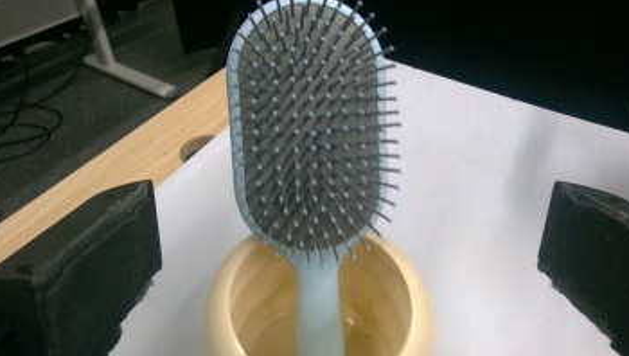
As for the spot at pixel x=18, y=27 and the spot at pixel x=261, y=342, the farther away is the spot at pixel x=18, y=27.
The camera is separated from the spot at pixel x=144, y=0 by 2097mm.
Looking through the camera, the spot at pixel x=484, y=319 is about 272mm away.
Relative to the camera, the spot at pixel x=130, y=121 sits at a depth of 1430mm.
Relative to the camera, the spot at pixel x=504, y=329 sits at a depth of 267mm.
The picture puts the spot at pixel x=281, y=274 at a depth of 212mm.
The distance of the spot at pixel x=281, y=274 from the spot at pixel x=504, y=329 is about 166mm.
